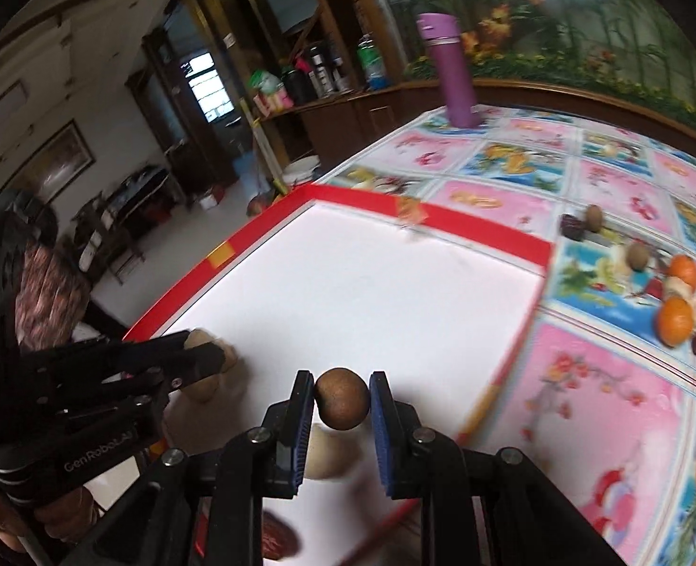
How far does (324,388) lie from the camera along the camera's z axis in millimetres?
111

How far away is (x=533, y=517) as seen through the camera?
0.127ft

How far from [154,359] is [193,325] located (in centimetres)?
12.3

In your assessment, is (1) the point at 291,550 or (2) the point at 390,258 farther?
(2) the point at 390,258

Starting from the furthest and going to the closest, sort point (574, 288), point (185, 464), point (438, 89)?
point (438, 89), point (574, 288), point (185, 464)

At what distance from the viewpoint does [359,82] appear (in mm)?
1290

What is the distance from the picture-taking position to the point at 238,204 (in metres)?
2.69

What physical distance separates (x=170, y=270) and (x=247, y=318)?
7.900 ft

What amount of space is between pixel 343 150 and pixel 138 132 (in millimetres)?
4113

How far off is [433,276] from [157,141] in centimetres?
521.9

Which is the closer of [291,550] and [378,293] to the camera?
[291,550]

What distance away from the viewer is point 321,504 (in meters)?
0.11

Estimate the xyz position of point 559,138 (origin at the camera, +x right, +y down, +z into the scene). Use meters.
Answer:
(0.338, -0.239, 0.333)

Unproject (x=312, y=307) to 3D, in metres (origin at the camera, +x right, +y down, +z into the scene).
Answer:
(-0.025, 0.018, 0.209)

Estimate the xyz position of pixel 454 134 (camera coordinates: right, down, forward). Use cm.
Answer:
(17.5, -24.8, 41.7)

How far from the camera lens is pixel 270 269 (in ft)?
0.85

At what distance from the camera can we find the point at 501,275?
183 millimetres

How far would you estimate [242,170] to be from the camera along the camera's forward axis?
3519 millimetres

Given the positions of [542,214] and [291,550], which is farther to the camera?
[542,214]

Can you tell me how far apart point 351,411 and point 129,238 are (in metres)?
3.58

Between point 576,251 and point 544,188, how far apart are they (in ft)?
0.34

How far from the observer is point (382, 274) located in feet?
0.70

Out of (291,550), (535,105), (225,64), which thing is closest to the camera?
(291,550)
